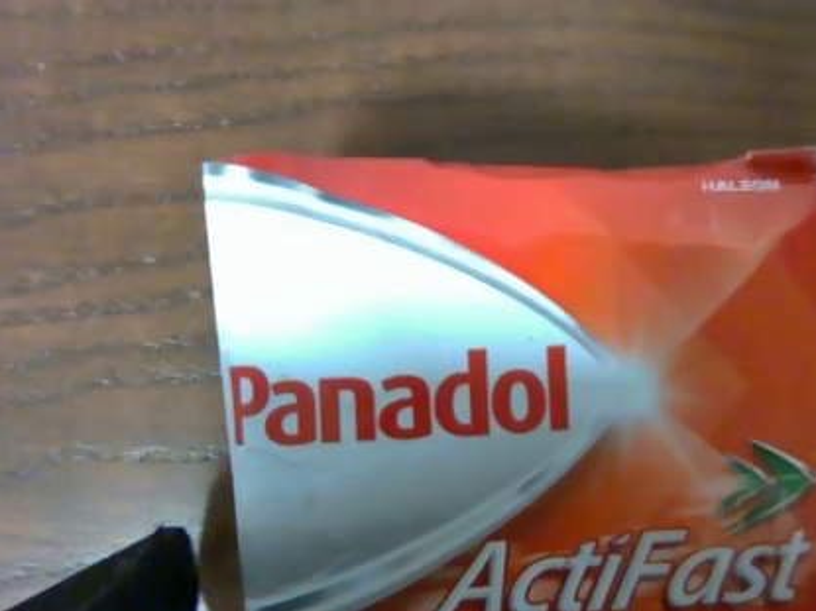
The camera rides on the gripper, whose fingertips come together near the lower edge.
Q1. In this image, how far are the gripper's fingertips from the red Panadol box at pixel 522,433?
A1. 37 mm

